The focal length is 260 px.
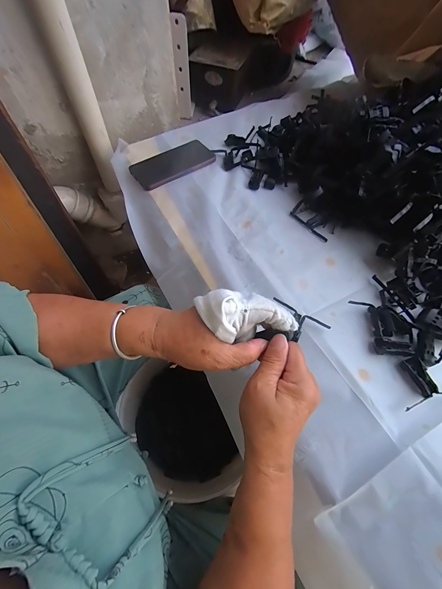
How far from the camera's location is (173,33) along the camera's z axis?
52.0 cm

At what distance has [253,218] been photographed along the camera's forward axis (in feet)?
1.508

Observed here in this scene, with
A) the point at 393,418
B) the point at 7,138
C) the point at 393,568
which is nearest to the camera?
the point at 393,568

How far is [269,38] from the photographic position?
2.002 ft

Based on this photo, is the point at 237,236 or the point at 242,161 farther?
the point at 242,161

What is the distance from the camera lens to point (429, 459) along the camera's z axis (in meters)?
0.275

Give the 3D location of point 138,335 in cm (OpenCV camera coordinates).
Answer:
(-7.9, 3.9, 24.9)

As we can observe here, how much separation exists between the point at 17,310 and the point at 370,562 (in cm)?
41.2

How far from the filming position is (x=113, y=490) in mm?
221

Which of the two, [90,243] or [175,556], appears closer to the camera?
[175,556]

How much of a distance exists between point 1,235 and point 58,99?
1.008 feet

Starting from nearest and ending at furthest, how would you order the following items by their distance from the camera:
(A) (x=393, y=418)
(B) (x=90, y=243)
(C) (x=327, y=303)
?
(A) (x=393, y=418) → (C) (x=327, y=303) → (B) (x=90, y=243)

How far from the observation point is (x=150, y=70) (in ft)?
1.753

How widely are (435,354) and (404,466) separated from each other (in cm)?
14.4

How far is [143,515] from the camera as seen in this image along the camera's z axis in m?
0.234

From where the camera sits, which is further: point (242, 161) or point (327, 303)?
point (242, 161)

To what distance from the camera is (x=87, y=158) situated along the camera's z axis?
2.078 feet

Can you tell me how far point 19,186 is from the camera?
0.521 meters

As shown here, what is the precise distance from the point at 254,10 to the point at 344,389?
0.756 meters

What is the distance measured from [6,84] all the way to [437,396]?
83.0 centimetres

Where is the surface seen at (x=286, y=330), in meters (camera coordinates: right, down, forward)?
(0.064, 0.035, 0.250)

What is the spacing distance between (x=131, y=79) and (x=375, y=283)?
60.9cm

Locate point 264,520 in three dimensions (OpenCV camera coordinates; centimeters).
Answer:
(3.6, 18.5, 21.2)
